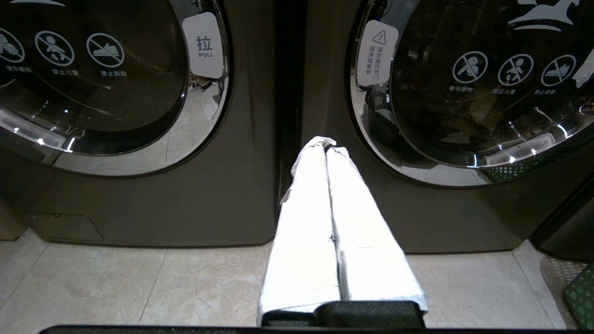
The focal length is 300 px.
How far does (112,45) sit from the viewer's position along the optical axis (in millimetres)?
455

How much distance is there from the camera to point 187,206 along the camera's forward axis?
0.722 meters

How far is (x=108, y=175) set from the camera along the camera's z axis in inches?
24.46

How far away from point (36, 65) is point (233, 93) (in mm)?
314

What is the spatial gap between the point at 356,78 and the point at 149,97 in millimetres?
358

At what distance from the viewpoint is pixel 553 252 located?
2.807 feet

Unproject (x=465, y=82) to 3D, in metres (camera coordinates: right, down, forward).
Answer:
(0.282, -0.151, 0.503)

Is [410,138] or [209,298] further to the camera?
[209,298]

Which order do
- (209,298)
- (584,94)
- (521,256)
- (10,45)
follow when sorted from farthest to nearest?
(521,256)
(209,298)
(584,94)
(10,45)

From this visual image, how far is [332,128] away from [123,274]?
0.677 meters

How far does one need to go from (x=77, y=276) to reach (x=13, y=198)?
0.807 feet

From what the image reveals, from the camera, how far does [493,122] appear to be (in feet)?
1.834

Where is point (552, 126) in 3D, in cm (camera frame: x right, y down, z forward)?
(48.2, -8.6, 56.2)

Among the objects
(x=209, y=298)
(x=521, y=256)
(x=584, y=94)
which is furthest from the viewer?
(x=521, y=256)

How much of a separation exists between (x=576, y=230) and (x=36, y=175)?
4.345ft

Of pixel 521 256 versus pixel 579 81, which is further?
pixel 521 256

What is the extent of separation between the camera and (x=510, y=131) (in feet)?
1.885

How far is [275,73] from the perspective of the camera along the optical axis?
534 mm

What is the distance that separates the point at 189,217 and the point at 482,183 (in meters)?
0.688

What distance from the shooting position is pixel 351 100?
1.709 feet

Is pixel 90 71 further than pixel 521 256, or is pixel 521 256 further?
pixel 521 256

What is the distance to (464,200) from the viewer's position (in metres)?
0.698

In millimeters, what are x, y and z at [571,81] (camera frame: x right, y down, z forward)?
(462, -153, 502)
